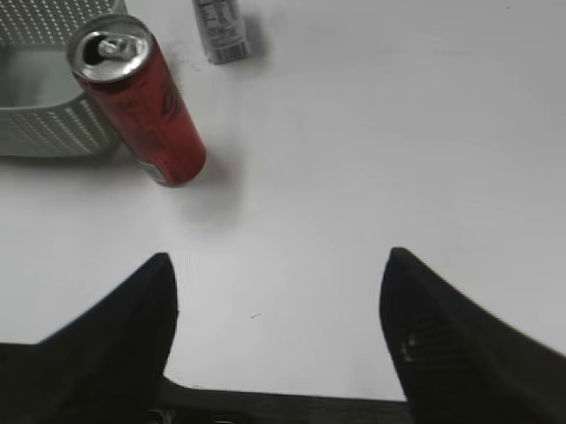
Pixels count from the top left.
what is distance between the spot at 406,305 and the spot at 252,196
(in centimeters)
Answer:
28.1 cm.
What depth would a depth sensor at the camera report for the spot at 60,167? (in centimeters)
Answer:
40.2 cm.
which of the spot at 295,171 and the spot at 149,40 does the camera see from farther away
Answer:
The spot at 295,171.
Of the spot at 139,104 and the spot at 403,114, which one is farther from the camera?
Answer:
The spot at 403,114.
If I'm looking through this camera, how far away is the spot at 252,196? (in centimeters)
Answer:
37.4 cm.
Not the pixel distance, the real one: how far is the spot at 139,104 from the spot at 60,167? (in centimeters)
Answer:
16.5 cm.
